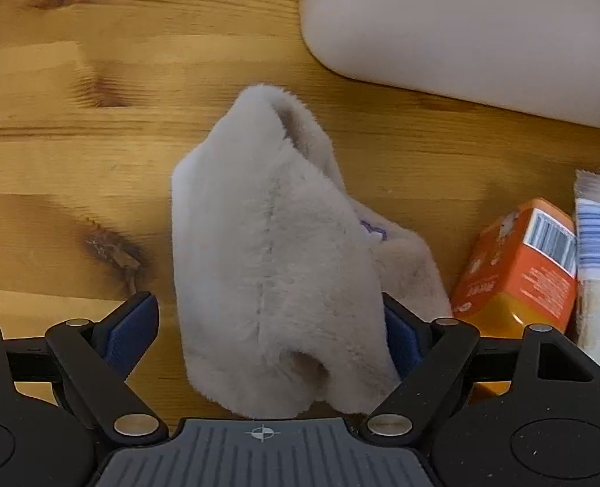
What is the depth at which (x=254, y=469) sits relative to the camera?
55 millimetres

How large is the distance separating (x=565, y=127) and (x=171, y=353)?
0.26m

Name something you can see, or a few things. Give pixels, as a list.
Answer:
- beige plush slipper (283, 258)
- table (35, 143)
- orange carton (519, 276)

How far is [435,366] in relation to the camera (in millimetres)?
84

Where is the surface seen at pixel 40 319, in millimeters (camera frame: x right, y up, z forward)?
(-118, -37, 169)

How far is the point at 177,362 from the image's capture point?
17.2 centimetres

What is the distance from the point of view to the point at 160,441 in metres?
0.06

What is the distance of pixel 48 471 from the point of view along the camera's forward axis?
4.7 cm

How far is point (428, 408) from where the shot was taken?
7.0 cm

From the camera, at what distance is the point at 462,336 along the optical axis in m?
0.10

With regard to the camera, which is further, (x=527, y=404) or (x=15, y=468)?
(x=527, y=404)

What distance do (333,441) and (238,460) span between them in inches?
0.59

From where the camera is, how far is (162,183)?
0.618 ft

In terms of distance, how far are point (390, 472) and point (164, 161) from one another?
6.76 inches

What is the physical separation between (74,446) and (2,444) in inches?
0.49

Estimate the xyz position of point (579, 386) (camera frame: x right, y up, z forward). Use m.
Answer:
(0.056, -0.030, 0.069)
